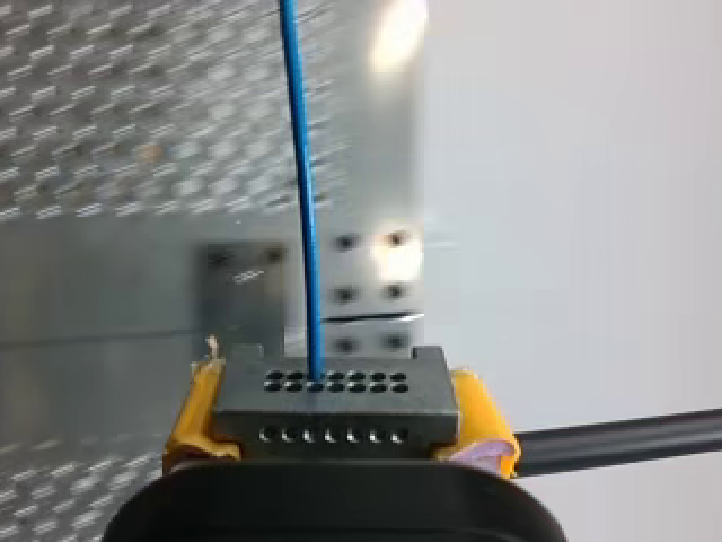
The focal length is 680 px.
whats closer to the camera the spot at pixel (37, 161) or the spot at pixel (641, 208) The spot at pixel (37, 161).
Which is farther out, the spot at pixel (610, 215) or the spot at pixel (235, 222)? The spot at pixel (610, 215).
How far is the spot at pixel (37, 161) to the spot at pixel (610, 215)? 35.4 centimetres.
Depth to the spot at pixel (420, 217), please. 43.3 centimetres.
